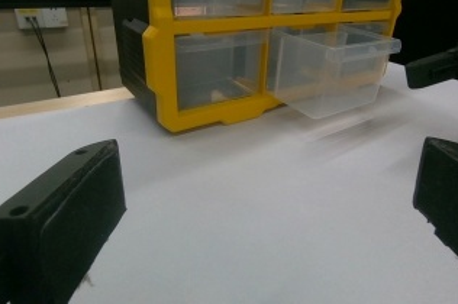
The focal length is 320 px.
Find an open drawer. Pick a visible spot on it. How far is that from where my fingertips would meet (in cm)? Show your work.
Where the fingertips would meet: at (264, 151), depth ≈ 11.4 cm
Open drawer: at (332, 65), depth ≈ 31.5 cm
Ahead = object depth − fingertip depth = 31.5 − 11.4 = 20.1 cm
Right of the fingertips ≈ 8.5 cm
Down from the fingertips ≈ -7.2 cm
Distance = √(ahead² + right² + down²) = √(20.1² + 8.5² + (-7.2)²) = 23.0 cm
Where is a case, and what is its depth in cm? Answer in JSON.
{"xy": [221, 22], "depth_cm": 32.0}
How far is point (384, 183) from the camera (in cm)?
28.6
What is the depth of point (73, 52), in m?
1.180
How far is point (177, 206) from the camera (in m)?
0.248
